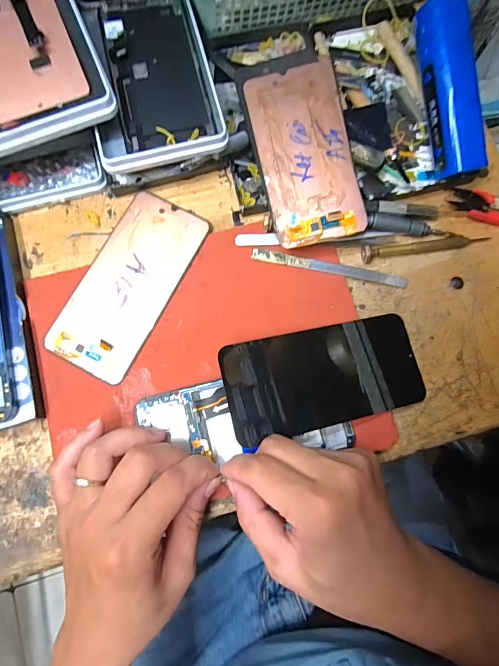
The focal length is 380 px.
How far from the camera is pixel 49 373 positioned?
293mm

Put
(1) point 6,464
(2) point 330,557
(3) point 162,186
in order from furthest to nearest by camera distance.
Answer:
(3) point 162,186 > (1) point 6,464 > (2) point 330,557

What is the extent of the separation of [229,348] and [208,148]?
160 millimetres

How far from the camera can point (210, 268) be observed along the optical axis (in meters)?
0.31

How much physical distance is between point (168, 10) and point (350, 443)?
382 millimetres

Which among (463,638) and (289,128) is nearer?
(463,638)

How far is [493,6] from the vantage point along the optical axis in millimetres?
273

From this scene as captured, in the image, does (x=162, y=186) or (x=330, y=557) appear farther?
(x=162, y=186)

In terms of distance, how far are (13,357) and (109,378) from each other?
0.257 ft

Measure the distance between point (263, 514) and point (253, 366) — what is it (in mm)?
724

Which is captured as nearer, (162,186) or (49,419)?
(49,419)

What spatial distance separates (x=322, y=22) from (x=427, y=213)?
7.98 inches

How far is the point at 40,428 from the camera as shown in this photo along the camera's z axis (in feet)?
0.94

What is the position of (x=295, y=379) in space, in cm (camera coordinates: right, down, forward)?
(11.4, 11.7, 94.3)

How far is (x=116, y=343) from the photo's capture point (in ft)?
0.97

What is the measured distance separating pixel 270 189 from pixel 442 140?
14.1cm

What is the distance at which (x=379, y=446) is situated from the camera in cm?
28.1

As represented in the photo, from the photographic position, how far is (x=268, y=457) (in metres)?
0.23

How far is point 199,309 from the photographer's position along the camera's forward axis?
303mm

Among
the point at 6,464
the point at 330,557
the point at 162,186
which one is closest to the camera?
the point at 330,557

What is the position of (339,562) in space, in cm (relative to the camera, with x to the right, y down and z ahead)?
(4.8, 12.2, 20.2)

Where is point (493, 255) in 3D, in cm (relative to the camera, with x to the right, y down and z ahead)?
(20.2, -6.4, 31.4)

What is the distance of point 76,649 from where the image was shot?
8.85 inches
